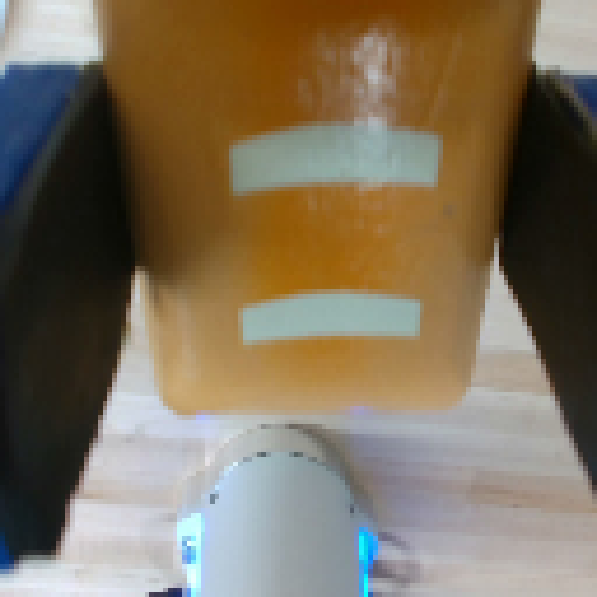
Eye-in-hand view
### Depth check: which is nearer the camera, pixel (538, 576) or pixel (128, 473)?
pixel (128, 473)

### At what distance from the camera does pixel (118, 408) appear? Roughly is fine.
~466 mm

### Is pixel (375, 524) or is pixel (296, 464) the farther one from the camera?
pixel (375, 524)

